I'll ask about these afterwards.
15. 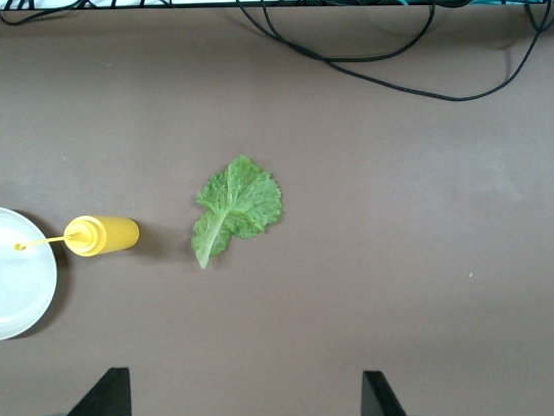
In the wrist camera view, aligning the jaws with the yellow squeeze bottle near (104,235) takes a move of 18.9 centimetres to the left and 2.4 centimetres up.
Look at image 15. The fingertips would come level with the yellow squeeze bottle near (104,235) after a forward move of 31.0 centimetres.
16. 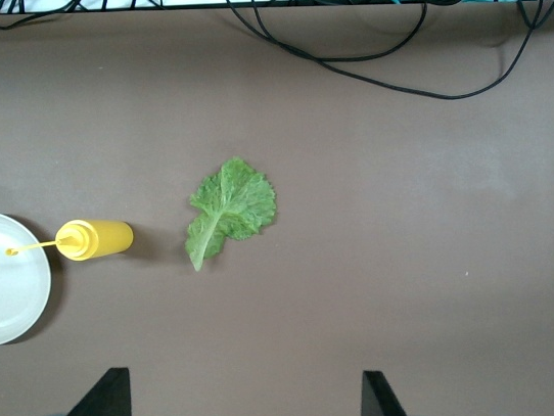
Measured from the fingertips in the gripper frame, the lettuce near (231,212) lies 5.0 centimetres to the left, 4.5 centimetres up and 42.6 centimetres forward.
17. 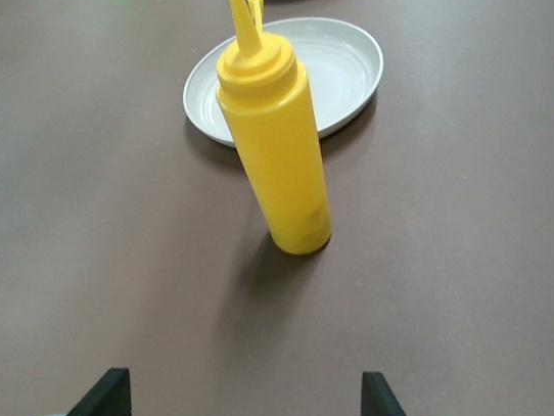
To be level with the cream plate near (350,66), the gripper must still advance 25.5 centimetres.
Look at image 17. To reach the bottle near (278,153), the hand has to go right.
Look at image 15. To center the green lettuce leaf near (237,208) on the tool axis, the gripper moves 4.1 centimetres to the left and 5.1 centimetres up.
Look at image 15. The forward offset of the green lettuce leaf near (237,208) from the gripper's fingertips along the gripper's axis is 43.0 centimetres.
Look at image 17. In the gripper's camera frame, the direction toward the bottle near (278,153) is up.
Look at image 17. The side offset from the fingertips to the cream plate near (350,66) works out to 8.8 centimetres to the right.
